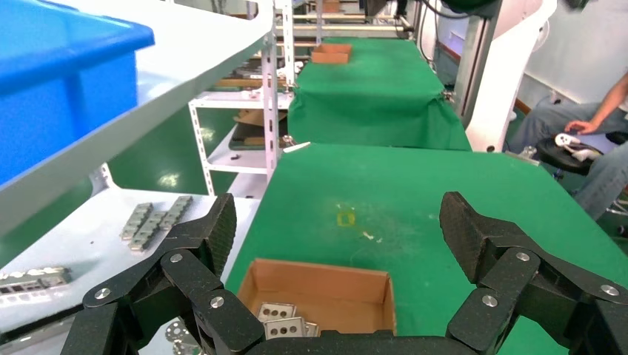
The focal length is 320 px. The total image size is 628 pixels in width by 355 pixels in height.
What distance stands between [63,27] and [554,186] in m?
0.836

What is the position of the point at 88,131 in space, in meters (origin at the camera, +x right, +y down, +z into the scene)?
(-0.152, -0.034, 0.214)

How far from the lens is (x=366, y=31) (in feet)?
7.540

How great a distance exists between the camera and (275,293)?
0.441 metres

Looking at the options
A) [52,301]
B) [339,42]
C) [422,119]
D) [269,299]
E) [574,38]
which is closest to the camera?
[269,299]

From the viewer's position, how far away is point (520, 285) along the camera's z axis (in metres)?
0.091

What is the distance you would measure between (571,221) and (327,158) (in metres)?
0.494

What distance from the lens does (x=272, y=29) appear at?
0.602m

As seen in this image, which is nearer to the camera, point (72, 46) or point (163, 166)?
point (72, 46)

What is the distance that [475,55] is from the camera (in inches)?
64.76

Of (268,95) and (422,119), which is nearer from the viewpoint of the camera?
(268,95)

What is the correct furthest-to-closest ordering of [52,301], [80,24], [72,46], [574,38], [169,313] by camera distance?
[574,38]
[52,301]
[80,24]
[72,46]
[169,313]

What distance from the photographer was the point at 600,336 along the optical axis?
3.29 inches

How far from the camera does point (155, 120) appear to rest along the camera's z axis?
288mm

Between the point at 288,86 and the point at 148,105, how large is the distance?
3.832 feet

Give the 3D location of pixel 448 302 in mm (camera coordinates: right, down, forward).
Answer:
(183, 167, 440)

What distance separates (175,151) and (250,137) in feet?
3.251

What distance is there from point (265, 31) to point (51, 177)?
1.569 feet

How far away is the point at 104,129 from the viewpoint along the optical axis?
224 millimetres

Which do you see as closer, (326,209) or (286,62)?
(326,209)

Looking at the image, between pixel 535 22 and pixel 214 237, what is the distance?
6.107 feet

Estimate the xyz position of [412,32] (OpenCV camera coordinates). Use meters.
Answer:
(0.689, -1.055, 2.270)

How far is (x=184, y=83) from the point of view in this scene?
32.1 centimetres
